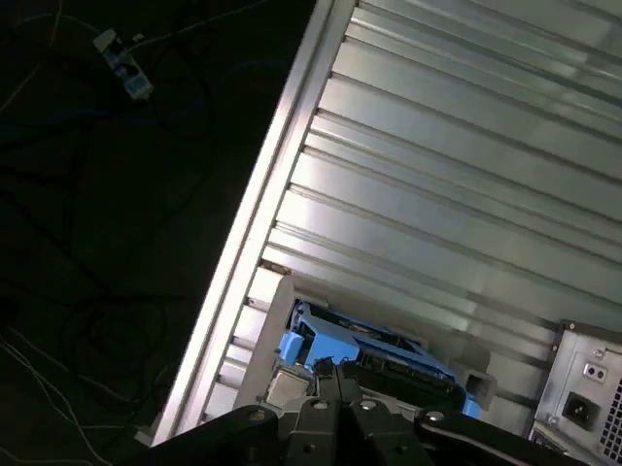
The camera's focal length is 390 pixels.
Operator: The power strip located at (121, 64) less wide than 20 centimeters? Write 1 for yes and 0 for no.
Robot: 1
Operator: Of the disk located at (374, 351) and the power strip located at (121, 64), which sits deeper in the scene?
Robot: The power strip
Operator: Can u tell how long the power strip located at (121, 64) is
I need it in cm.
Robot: 23.4 centimeters
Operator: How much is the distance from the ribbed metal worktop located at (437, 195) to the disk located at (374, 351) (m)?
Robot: 0.206 meters
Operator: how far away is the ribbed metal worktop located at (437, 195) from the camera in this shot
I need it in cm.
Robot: 37.9 centimeters
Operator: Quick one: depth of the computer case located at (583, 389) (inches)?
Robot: 13.3 inches
